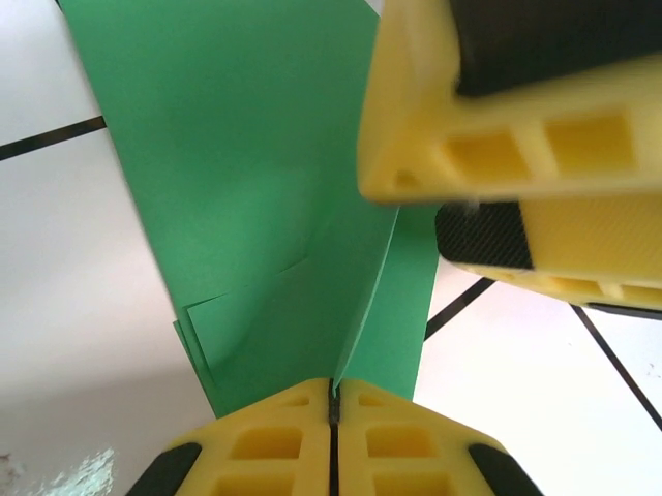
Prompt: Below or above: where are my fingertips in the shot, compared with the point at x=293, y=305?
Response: In the shot, the fingertips are below the point at x=293, y=305.

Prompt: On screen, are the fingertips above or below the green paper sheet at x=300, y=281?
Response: In the picture, the fingertips are below the green paper sheet at x=300, y=281.

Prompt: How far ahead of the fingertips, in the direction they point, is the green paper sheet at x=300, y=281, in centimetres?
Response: The approach depth from the fingertips to the green paper sheet at x=300, y=281 is about 2.8 centimetres.

